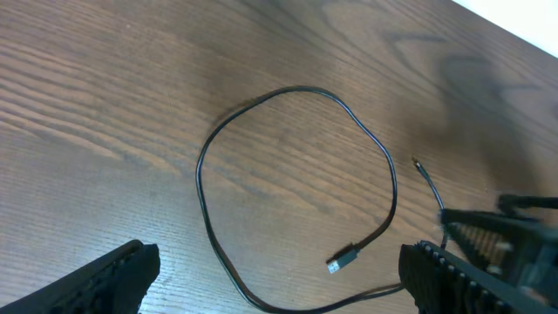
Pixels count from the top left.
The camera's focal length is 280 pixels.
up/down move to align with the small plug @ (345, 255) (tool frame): 0.189 m down.
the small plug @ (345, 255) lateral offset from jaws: 0.080 m to the right.
